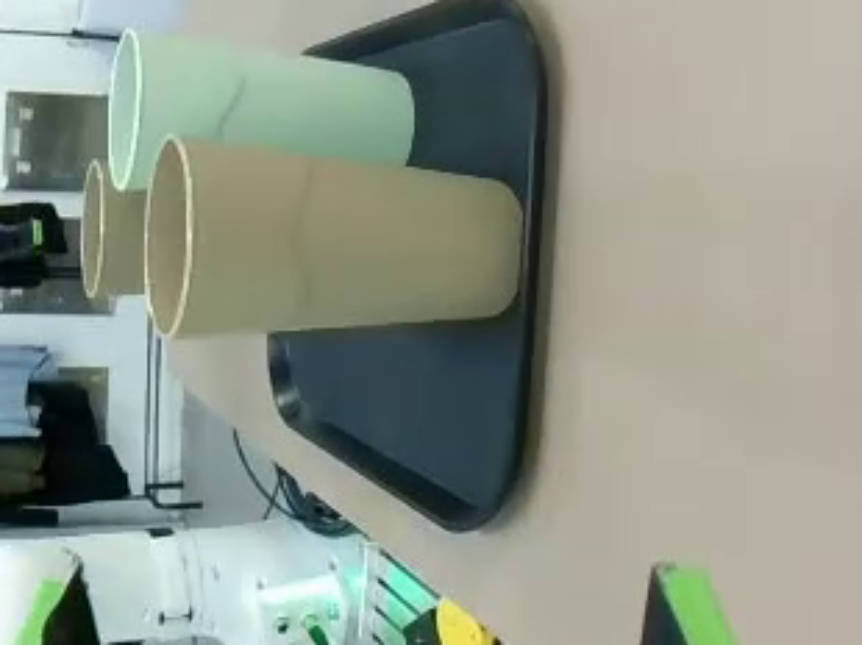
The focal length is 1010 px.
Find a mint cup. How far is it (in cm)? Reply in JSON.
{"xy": [173, 87], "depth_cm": 48.2}
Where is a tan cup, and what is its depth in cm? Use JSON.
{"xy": [268, 240], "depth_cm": 38.9}
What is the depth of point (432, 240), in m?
0.43
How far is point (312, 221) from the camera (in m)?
0.40
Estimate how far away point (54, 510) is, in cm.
413.3
